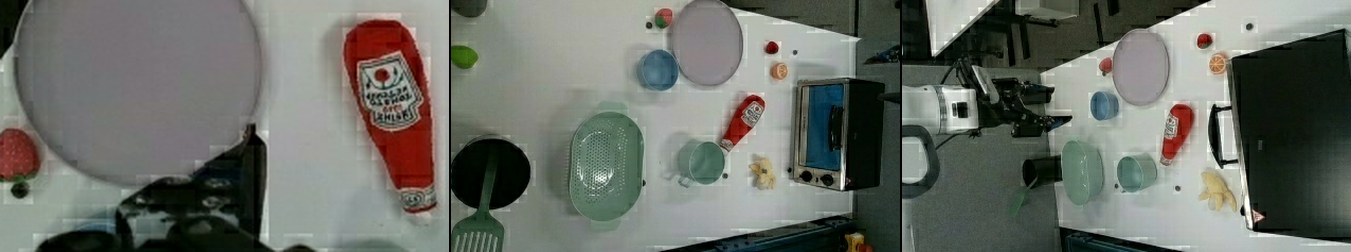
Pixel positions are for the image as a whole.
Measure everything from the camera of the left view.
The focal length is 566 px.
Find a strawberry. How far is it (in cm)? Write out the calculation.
Pixel: (15, 155)
Edge pixels: (14, 129), (14, 179)
Size in the image = 179 − 129 = 50 px
True size ≈ 4.5 cm
Depth = focal length × true size ÷ size in the image = 566 × 4.5 ÷ 50 = 50.9 cm
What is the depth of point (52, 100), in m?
0.522
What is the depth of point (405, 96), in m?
0.476
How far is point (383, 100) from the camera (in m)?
0.479
